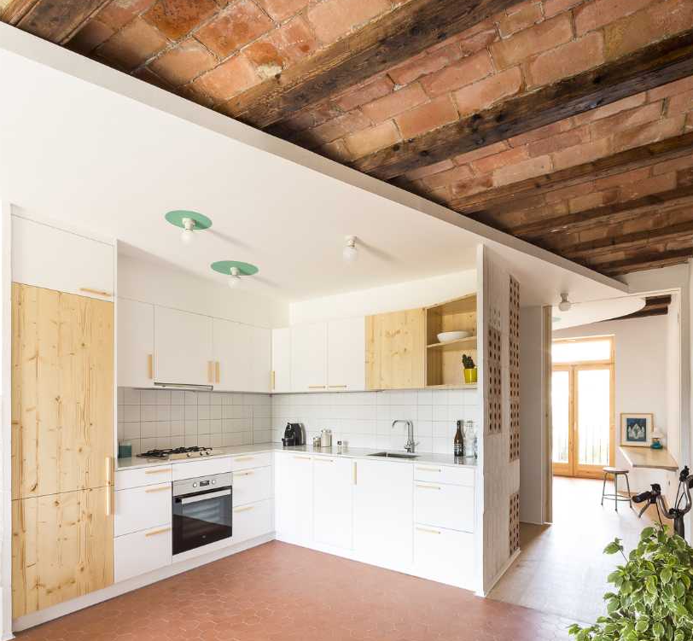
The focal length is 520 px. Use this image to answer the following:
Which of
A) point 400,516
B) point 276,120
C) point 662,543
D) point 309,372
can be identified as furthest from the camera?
point 309,372

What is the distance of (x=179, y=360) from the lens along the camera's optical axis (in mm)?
4446

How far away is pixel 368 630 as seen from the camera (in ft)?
10.2

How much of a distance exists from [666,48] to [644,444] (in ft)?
24.9

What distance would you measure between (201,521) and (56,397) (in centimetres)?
158

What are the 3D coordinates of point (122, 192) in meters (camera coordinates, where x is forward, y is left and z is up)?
(2.84, 1.23, 0.70)

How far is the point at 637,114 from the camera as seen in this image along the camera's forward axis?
2273 mm

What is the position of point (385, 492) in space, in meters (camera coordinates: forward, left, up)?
(4.16, -0.31, -1.39)

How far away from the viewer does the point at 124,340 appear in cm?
402

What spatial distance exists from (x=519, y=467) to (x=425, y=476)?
153 centimetres

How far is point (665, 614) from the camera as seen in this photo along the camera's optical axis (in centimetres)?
135

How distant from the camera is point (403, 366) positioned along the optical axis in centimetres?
449

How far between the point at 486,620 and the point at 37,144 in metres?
3.60

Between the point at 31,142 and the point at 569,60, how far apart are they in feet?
7.44

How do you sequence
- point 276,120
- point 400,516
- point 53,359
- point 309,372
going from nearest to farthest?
point 276,120 → point 53,359 → point 400,516 → point 309,372

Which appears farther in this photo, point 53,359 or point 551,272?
point 551,272

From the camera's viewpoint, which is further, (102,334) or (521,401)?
(521,401)

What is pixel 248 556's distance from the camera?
4.45 meters

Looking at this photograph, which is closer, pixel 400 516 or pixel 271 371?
pixel 400 516

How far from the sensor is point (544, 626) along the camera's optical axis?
10.4 ft

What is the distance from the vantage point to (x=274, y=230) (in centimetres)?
337

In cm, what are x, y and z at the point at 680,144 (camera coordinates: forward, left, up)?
(245, -161, 85)

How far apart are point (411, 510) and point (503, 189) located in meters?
2.48
